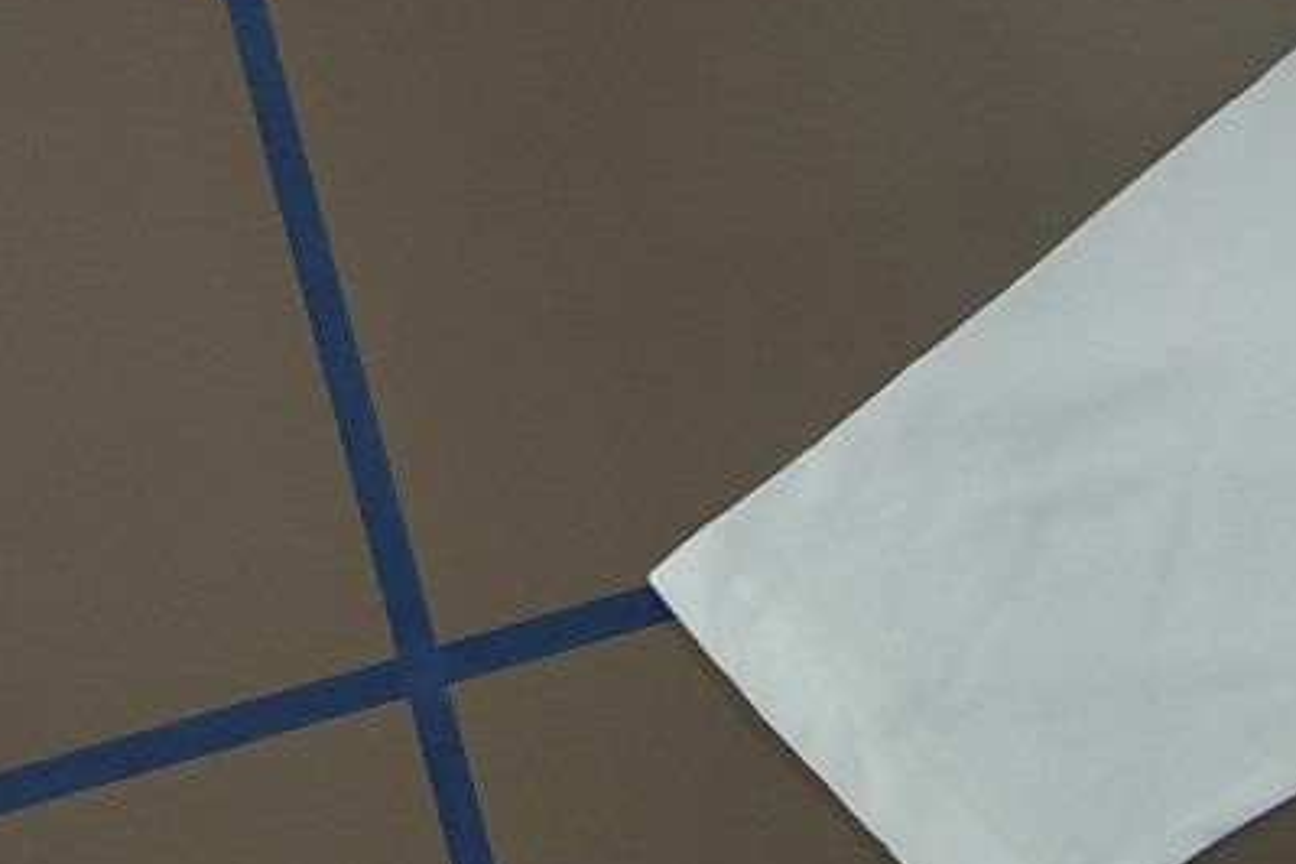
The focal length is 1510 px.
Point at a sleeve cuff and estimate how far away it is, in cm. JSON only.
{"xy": [907, 732], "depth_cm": 36.0}
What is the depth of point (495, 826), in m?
0.36
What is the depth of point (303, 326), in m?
0.38
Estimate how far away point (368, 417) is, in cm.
37.6
